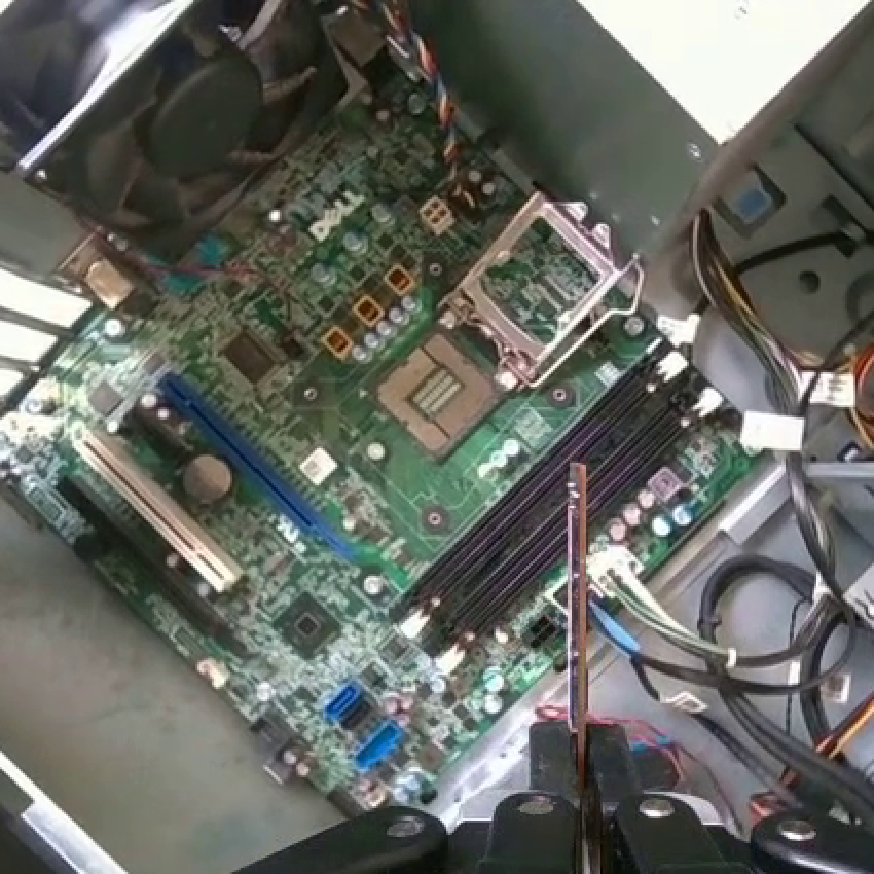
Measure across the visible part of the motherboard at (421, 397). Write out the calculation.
True span ≈ 24.8 cm
Opposite edges: (164, 636), (597, 235)
Span in the image = √((597 - 164)² + (636 - 235)²) = 590 px
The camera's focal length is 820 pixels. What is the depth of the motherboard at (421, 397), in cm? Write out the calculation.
Depth = focal length · true span / span in the image = 820 · 24.8 / 590 = 34.5 cm
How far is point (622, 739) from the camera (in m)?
0.157
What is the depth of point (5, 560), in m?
0.311
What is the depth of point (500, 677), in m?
0.343
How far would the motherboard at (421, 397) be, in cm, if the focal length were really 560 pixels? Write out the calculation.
Depth = focal length · true span / span in the image = 560 · 24.8 / 590 = 23.5 cm
